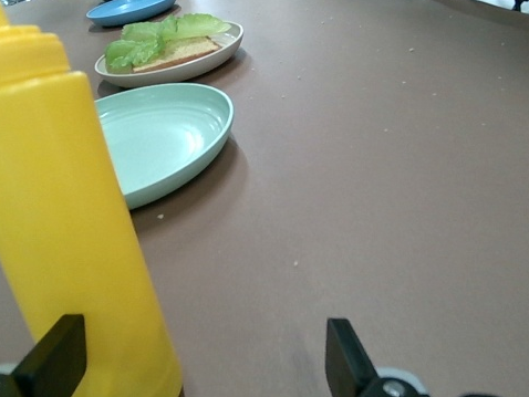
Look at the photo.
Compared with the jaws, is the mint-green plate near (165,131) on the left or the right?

left

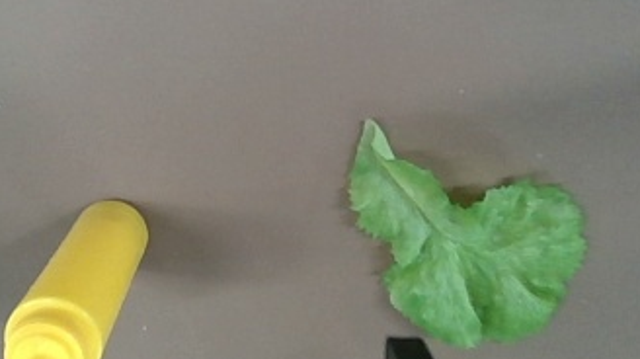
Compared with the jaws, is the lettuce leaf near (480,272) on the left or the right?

right

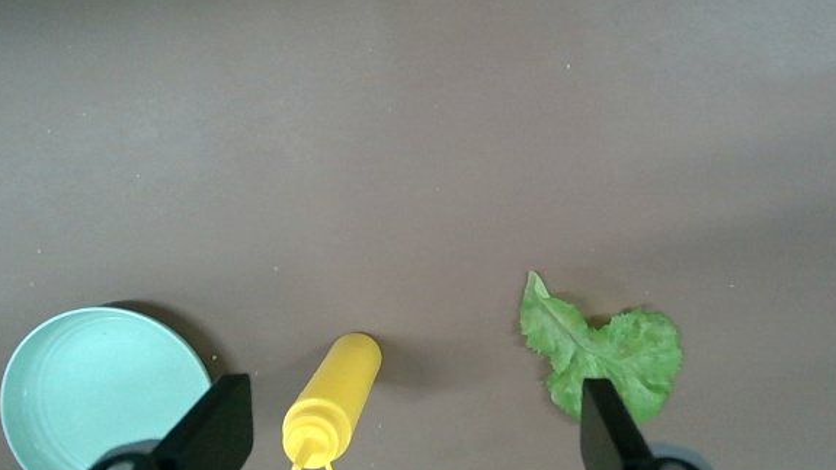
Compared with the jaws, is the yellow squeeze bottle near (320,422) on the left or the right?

left

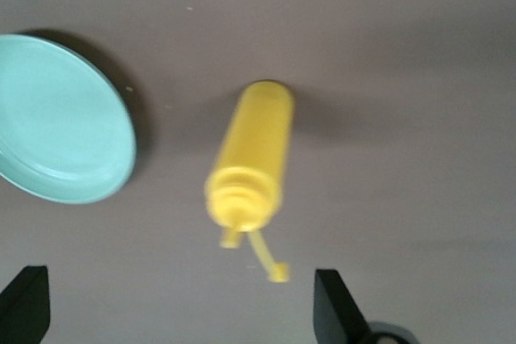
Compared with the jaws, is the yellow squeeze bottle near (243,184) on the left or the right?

right

